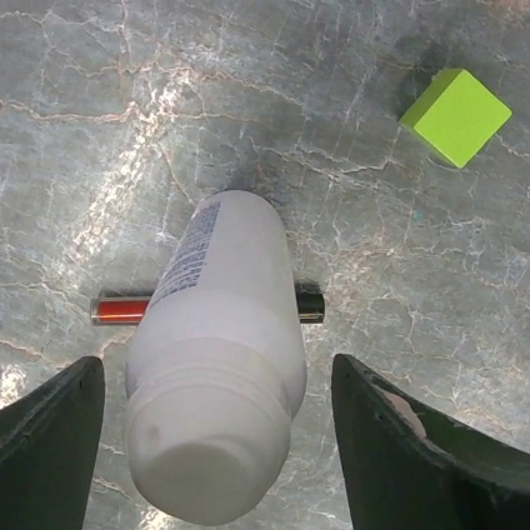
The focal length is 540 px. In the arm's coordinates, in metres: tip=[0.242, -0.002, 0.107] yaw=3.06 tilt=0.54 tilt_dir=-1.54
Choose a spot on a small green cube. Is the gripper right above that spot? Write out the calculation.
Small green cube: pixel (454, 118)
Where the gripper would land: (215, 368)
Error right in the image ≈ 0.080 m
Error up in the image ≈ 0.064 m
Image right, in the arm's axes = (cos(yaw), sin(yaw)) = (cos(3.06), sin(3.06)) = (-0.997, 0.082)
Image up, in the arm's axes = (-sin(yaw), cos(yaw)) = (-0.082, -0.997)
Move = error right × image right + error up × image up = 0.080 × (-0.997, 0.082) + 0.064 × (-0.082, -0.997) = (-0.085, -0.057) m
Target = tip + move = (0.242, -0.002) + (-0.085, -0.057) = (0.157, -0.059) m
Distance to move = √((-0.085)² + (-0.057)²) = 0.102 m
Lined up (within 0.02 m)? 0.102 ≥ 0.02, so no
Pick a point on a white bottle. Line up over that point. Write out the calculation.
White bottle: pixel (215, 363)
Where the gripper would land: (215, 368)
Error right in the image ≈ 0.002 m
Error up in the image ≈ 0.019 m
Image right, in the arm's axes = (cos(yaw), sin(yaw)) = (cos(3.06), sin(3.06)) = (-0.997, 0.082)
Image up, in the arm's axes = (-sin(yaw), cos(yaw)) = (-0.082, -0.997)
Move = error right × image right + error up × image up = 0.002 × (-0.997, 0.082) + 0.019 × (-0.082, -0.997) = (-0.004, -0.019) m
Target = tip + move = (0.242, -0.002) + (-0.004, -0.019) = (0.238, -0.021) m
Distance to move = √((-0.004)² + (-0.019)²) = 0.019 m
Lined up already (within 0.02 m)? 0.019 < 0.02, so yes
